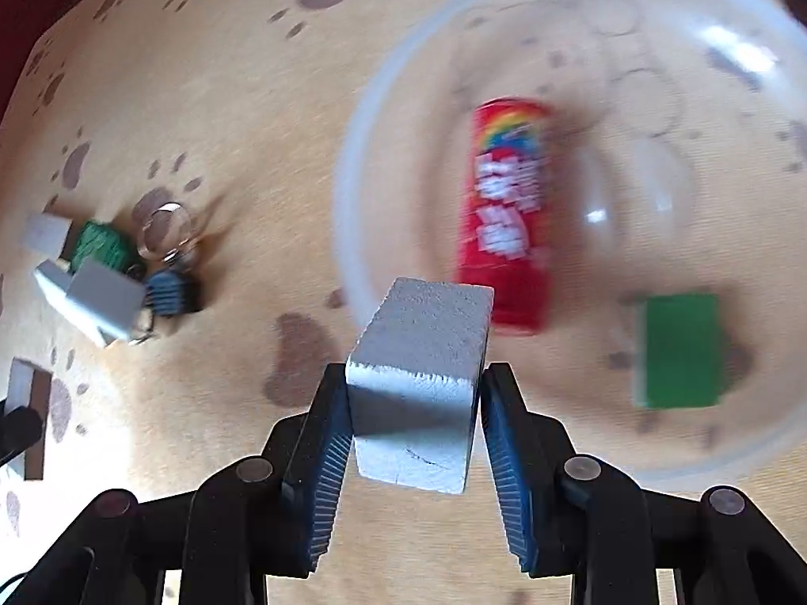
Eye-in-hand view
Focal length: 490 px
[request] If the picture were gradually cropped from its left side, which of the green-and-white block at (681, 351) or the red candy tube would survive longer?
[reply] the green-and-white block
[request] Leaving out the nearer of the grey stone block at (420, 390) and the red candy tube to the camera, is the red candy tube the one left?
[reply] yes
[request] Flicking between left and right images of a stereo camera here, which would appear to jump less: the grey stone block at (420, 390) or the red candy tube?
[reply] the red candy tube
[request] Treating the image as a 2D array with row 0 at the bottom, is the red candy tube in a higher-numbered row than the grey stone block at (420, 390)?
[reply] yes
[request] If the arm is centered on the green-and-white block at (681, 351) and needs to be centered on the red candy tube, does it move left or right in the camera view?
[reply] left
